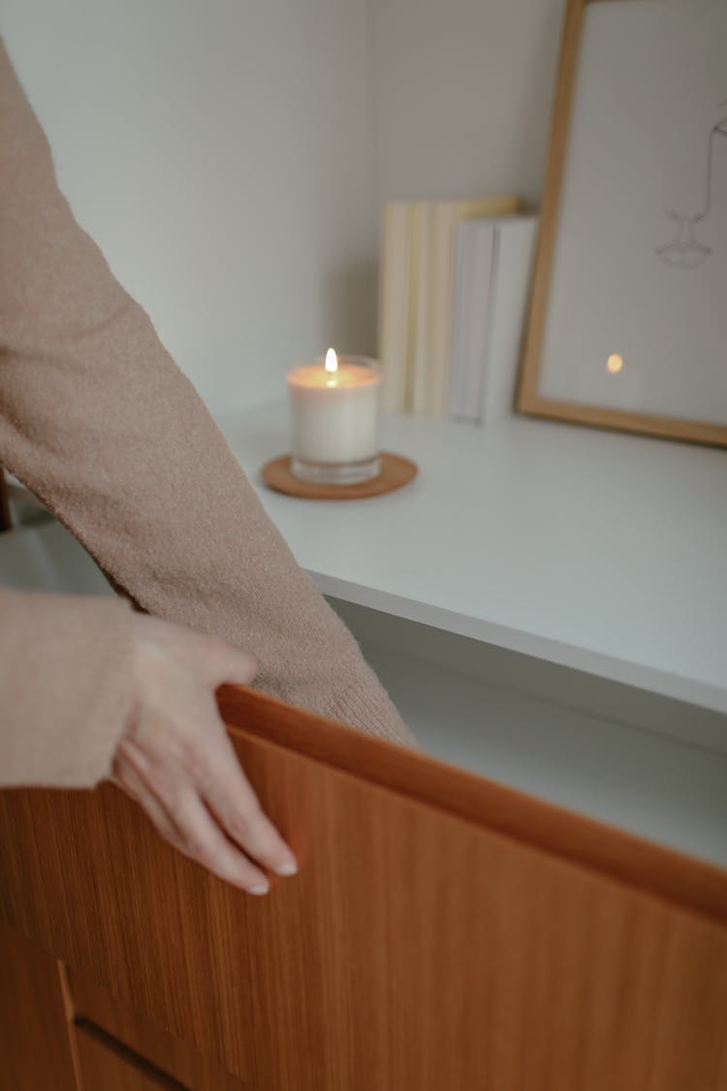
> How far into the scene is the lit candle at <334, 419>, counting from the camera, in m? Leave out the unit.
1.182
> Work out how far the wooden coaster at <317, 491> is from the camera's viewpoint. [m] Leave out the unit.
1.174
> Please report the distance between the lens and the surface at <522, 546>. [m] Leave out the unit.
1.079
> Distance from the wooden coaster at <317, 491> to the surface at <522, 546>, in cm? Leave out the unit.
18.8
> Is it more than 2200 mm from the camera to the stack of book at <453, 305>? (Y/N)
N.
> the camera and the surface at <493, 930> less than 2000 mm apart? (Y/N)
Y.
